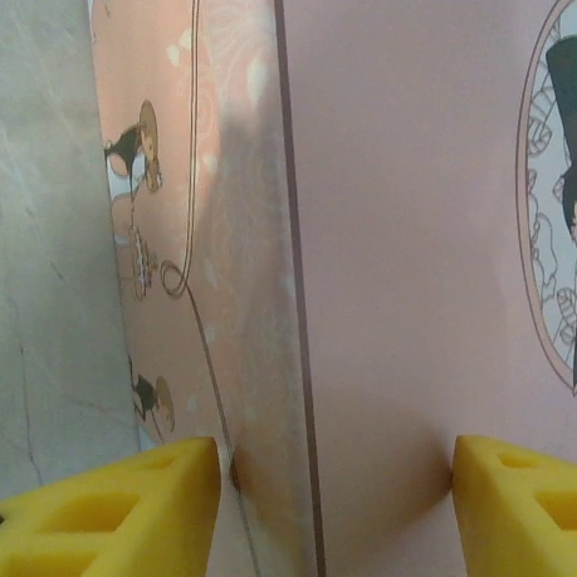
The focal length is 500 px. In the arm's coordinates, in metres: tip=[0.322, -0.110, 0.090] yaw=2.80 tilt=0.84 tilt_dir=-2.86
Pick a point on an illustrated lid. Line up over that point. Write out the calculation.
Illustrated lid: at (414, 224)
Where the gripper would land: (335, 463)
Offset right in the image ≈ 0.010 m
Offset up in the image ≈ 0.044 m
Image right, in the arm's axes = (cos(yaw), sin(yaw)) = (cos(2.80), sin(2.80)) = (-0.942, 0.335)
Image up, in the arm's axes = (-sin(yaw), cos(yaw)) = (-0.335, -0.942)
Move = offset right × image right + offset up × image up = 0.010 × (-0.942, 0.335) + 0.044 × (-0.335, -0.942) = (-0.024, -0.038) m
Target = tip + move = (0.322, -0.110) + (-0.024, -0.038) = (0.298, -0.148) m
Length of the move = √((-0.024)² + (-0.038)²) = 0.045 m
Lined up before the move (within 0.02 m)? 0.045 ≥ 0.02, so no
